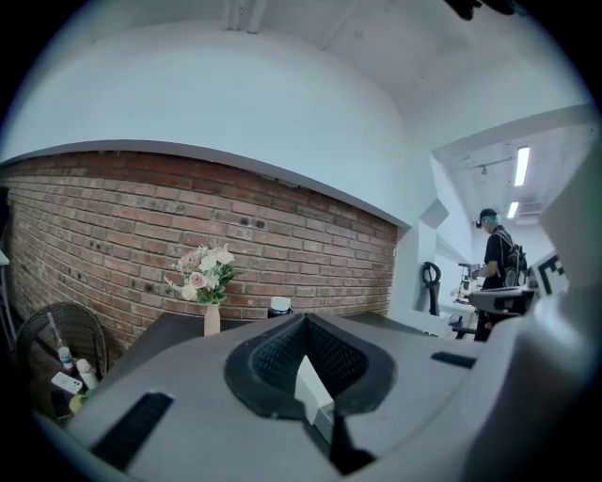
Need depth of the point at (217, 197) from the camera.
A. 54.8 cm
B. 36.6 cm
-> A
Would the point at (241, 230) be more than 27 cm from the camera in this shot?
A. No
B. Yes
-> B
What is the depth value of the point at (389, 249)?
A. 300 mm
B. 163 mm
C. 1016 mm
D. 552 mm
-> C
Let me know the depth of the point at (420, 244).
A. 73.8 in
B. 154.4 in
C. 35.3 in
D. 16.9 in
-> C
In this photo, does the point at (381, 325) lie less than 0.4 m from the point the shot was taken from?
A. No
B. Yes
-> A
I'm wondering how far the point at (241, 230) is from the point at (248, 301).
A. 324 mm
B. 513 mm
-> A
